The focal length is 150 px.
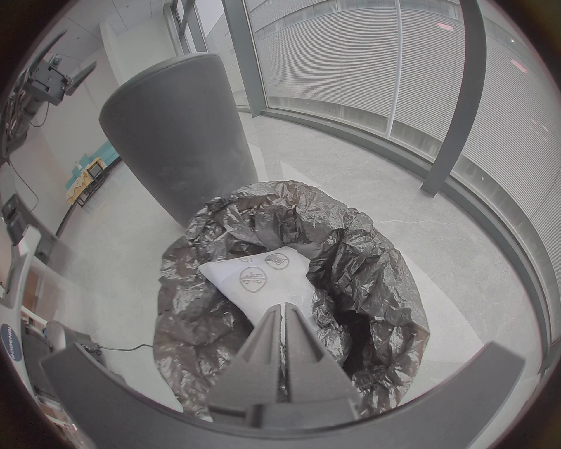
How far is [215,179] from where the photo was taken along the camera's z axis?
12.81 inches

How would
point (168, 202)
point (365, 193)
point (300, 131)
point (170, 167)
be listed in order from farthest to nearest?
point (300, 131), point (365, 193), point (168, 202), point (170, 167)

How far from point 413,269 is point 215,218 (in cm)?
44.8

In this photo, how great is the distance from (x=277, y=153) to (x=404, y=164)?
610 mm

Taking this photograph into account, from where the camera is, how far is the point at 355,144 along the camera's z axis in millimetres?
691

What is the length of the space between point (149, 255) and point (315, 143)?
0.929m

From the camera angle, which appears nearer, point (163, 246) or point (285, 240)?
point (285, 240)

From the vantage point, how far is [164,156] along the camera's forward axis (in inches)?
9.11

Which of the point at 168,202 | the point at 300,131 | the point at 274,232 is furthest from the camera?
the point at 300,131

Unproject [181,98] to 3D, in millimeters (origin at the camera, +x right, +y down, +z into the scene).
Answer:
(-168, -214, 182)

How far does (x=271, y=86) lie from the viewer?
1014 millimetres

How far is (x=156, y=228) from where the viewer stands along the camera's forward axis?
0.549m

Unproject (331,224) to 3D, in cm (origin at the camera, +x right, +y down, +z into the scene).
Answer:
(4.5, 0.0, 12.9)

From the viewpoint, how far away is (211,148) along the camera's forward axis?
27.9 cm

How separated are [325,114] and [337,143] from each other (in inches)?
11.32

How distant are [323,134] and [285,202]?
0.867 m

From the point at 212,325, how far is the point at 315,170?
0.606 m

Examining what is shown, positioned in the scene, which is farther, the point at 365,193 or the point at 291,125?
the point at 291,125

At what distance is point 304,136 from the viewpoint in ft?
2.683

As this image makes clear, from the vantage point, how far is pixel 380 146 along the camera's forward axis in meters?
0.584

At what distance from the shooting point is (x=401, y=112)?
0.447 metres

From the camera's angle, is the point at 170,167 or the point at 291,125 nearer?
the point at 170,167

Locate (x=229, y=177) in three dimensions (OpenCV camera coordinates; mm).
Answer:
(-124, -114, 353)
